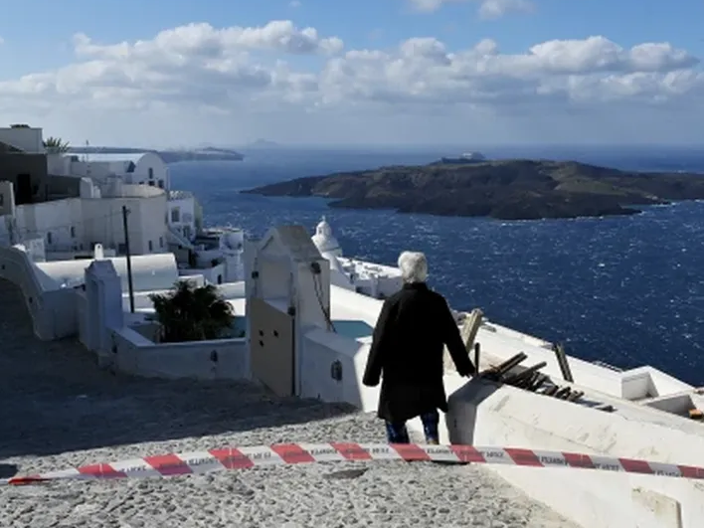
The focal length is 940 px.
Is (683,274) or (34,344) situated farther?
(683,274)

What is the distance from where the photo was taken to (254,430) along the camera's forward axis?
891 centimetres

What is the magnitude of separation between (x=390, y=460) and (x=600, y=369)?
1028 cm

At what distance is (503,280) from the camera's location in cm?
7040

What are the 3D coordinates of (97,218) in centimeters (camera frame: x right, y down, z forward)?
(-1252, -225, 4669)

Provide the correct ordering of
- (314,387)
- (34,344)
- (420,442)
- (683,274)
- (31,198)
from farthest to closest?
(683,274) → (31,198) → (34,344) → (314,387) → (420,442)

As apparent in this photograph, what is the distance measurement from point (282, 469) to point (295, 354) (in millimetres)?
3989

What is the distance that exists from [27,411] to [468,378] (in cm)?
746

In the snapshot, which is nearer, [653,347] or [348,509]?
[348,509]

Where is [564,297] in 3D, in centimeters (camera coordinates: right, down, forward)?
(1420, 226, 6295)

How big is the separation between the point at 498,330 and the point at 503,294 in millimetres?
31197

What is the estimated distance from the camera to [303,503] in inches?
245

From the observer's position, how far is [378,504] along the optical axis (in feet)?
20.1

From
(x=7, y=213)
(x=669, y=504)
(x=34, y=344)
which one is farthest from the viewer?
(x=7, y=213)

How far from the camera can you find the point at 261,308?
11.8 m

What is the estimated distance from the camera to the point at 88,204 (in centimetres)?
4651

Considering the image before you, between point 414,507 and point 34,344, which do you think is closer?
point 414,507

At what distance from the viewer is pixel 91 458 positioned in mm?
8073

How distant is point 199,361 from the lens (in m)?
15.5

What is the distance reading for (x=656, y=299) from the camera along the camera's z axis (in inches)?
2436

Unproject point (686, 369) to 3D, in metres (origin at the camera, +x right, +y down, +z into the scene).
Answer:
(15.43, 4.86, 43.31)

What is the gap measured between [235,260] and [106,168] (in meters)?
11.0

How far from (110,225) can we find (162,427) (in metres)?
38.2
